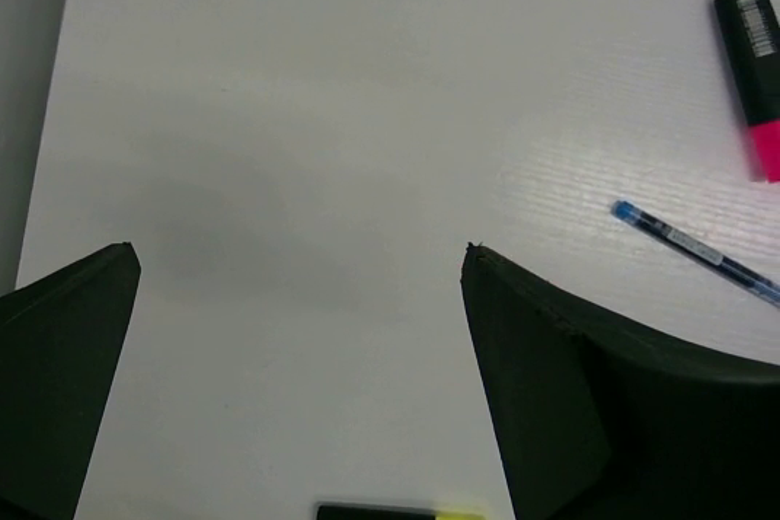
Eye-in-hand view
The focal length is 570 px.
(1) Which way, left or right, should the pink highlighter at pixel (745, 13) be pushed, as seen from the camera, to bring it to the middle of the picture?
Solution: left
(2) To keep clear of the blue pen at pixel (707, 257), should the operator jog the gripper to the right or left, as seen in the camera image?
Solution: left
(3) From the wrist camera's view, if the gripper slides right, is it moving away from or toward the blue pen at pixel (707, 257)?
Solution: toward
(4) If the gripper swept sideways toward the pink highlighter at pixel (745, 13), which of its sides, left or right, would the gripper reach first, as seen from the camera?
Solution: left
